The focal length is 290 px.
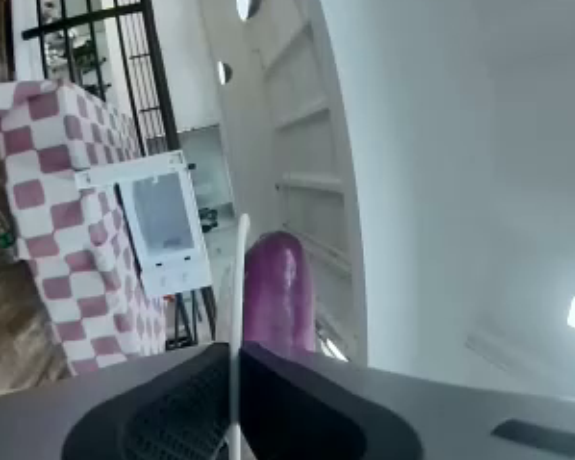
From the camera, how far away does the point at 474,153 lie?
2.426 metres

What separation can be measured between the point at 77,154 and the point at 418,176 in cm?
231.3

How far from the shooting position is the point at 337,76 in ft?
6.070

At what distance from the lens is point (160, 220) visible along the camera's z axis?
36.71 inches

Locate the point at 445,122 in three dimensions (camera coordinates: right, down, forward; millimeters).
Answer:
(1351, -866, 2262)

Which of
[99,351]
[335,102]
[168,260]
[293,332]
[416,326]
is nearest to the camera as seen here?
[293,332]

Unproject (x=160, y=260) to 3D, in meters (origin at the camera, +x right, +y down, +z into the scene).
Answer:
(-0.434, 0.114, 0.937)

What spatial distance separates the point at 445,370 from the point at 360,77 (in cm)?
307.1

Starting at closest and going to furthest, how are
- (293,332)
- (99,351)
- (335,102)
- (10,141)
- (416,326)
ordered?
(293,332), (10,141), (99,351), (335,102), (416,326)

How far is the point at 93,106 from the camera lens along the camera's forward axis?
0.711 m

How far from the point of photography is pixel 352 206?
7.154ft

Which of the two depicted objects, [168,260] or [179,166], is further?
[168,260]

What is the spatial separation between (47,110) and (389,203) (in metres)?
2.175

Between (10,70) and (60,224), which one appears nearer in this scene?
(60,224)

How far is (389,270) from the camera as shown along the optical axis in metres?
2.353

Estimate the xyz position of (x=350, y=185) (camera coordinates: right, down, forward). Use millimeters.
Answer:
(470, -320, 2131)

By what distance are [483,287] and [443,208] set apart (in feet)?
3.483

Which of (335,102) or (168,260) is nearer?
(168,260)

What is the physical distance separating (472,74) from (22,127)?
3.138m

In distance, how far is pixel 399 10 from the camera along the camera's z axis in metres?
1.924

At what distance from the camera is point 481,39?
86.53 inches

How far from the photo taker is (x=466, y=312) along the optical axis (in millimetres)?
2857

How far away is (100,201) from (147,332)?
463 mm
